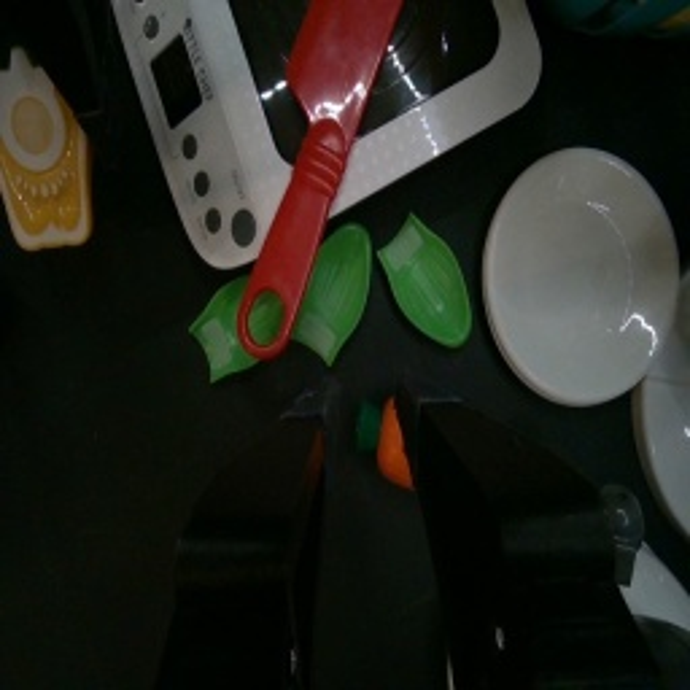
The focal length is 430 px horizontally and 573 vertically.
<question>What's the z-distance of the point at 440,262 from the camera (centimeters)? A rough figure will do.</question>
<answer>Approx. 26 cm.</answer>
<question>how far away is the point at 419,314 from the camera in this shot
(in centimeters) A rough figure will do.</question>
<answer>Approx. 26 cm.</answer>
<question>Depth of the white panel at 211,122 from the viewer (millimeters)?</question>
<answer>Approx. 237 mm.</answer>
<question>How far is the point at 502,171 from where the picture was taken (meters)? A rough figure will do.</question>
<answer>Approx. 0.26 m.</answer>
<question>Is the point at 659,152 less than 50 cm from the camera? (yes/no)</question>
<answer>Yes.</answer>
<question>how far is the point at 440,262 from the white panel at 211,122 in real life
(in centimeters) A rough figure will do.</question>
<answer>Approx. 15 cm.</answer>
